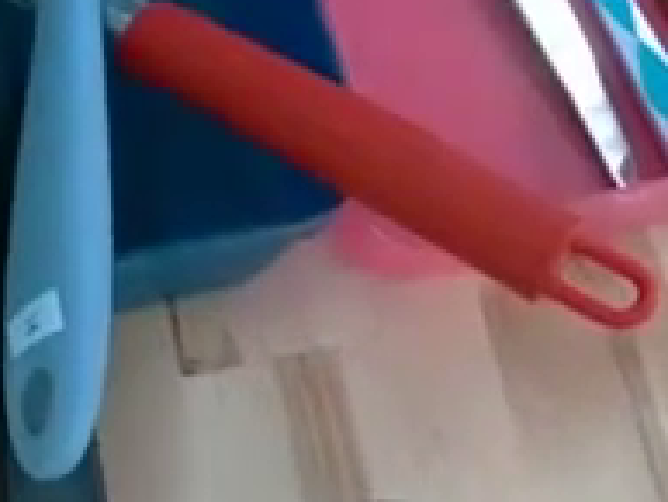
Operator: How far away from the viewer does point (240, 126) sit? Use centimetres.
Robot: 25.5
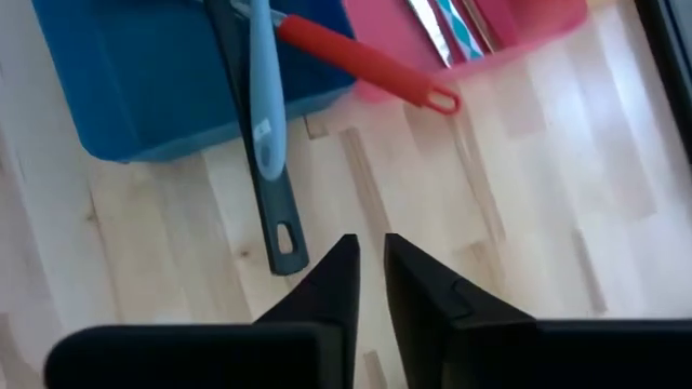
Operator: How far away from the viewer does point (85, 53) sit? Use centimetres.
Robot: 24.6
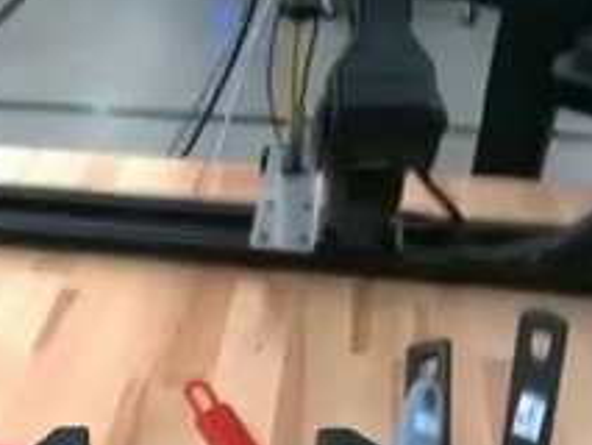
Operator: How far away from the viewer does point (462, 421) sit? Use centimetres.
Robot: 58.1
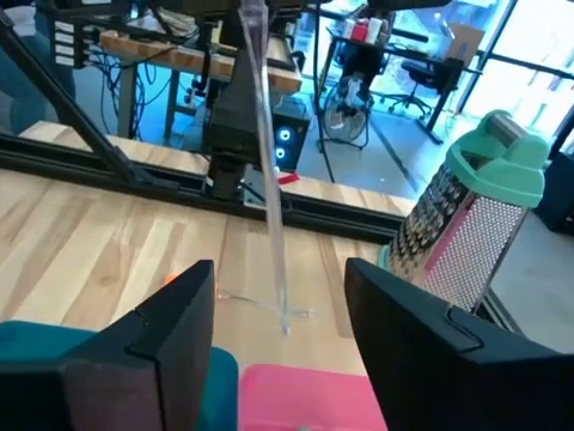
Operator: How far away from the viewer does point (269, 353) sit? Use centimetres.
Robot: 39.0
